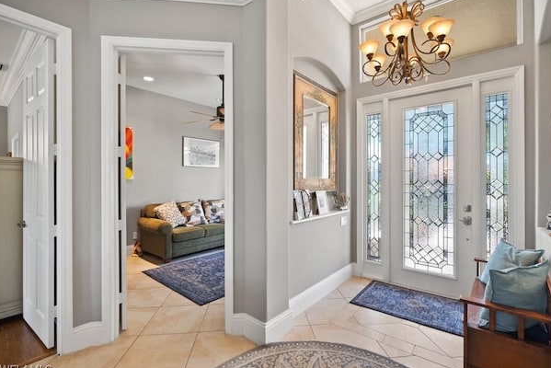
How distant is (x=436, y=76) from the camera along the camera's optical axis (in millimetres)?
2929

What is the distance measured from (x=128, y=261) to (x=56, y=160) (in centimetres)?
288

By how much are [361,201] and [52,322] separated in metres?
3.32

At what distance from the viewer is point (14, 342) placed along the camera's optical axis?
2.17 m

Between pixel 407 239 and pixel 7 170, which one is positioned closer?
pixel 7 170

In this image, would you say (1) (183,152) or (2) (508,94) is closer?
(2) (508,94)

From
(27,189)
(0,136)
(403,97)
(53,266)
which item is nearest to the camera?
(53,266)

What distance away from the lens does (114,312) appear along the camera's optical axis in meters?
2.16

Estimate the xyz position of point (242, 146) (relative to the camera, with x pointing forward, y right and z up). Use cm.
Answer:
(218, -27, 31)

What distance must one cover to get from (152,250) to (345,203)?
10.8 feet

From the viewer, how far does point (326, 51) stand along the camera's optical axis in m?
3.05

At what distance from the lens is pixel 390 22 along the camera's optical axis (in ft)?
6.63

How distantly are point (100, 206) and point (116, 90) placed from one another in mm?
944

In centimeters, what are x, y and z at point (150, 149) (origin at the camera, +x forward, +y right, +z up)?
(506, -239, 66)

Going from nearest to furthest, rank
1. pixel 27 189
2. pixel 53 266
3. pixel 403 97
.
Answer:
pixel 53 266 < pixel 27 189 < pixel 403 97

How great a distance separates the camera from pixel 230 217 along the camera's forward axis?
2.20 m

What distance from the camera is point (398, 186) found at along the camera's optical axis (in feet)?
10.6

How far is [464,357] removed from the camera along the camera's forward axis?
1582 mm

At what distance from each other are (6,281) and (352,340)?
10.7 feet

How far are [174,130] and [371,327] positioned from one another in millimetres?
4914

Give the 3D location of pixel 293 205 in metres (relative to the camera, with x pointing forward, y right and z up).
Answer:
(2.65, 0.19, -0.22)

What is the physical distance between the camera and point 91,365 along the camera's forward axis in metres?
1.88
